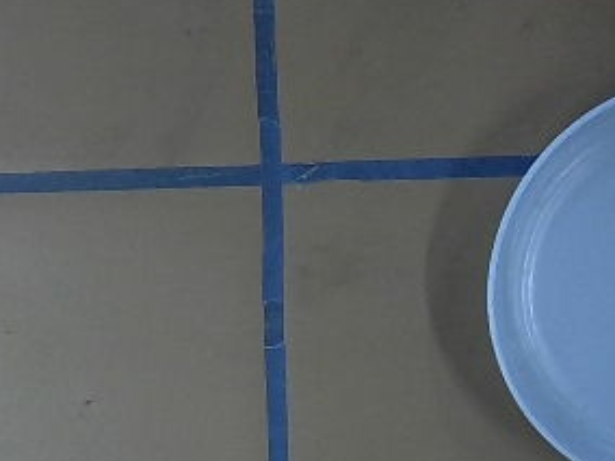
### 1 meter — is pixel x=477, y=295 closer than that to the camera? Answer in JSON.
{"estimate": true}

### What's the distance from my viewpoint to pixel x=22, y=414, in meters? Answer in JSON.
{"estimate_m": 0.494}

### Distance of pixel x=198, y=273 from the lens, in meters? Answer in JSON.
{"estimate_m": 0.495}

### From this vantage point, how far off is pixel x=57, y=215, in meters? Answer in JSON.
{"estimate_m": 0.491}

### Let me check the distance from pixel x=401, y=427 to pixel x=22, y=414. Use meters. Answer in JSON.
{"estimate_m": 0.190}

